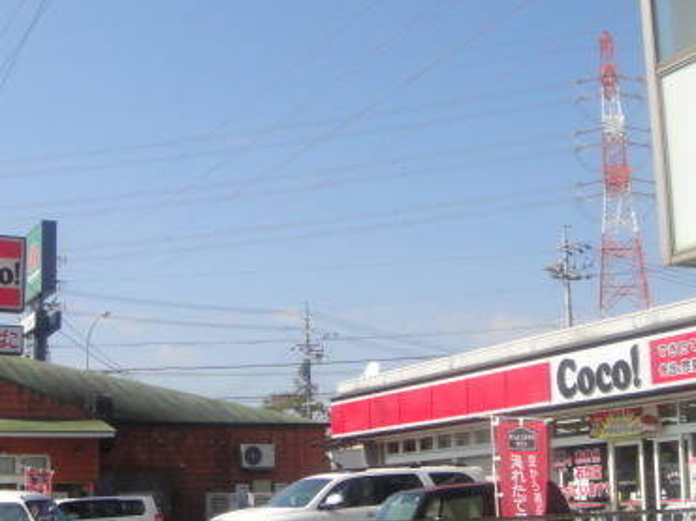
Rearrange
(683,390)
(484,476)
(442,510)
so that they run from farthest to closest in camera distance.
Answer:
(484,476)
(683,390)
(442,510)

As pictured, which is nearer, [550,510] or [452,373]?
[550,510]

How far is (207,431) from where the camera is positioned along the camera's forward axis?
124 ft

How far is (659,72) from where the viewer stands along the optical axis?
12002 mm

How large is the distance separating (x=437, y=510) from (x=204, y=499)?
928 inches

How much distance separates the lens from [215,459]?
124 feet

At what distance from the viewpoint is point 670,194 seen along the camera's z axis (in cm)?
1172

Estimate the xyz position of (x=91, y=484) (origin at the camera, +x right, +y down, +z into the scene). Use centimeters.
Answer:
(-788, 686, 3400)

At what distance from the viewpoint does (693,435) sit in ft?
59.6

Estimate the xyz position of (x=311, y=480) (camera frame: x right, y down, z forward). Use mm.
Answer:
(-601, 3600, 18156)

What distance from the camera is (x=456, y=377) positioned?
23724 millimetres

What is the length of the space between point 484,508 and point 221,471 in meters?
23.9

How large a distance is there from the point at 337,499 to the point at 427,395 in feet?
25.1

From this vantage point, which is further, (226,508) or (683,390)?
(226,508)

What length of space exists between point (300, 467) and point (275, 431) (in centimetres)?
153

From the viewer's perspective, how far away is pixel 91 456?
112 ft

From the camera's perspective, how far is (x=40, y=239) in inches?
1595

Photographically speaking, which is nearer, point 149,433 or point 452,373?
point 452,373

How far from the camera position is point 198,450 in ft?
123

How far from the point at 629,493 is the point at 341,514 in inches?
223

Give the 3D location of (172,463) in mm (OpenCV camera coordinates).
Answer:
(-5871, 6778, 37050)

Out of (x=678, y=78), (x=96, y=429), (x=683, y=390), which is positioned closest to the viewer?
(x=678, y=78)

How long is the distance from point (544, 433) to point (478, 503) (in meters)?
2.40
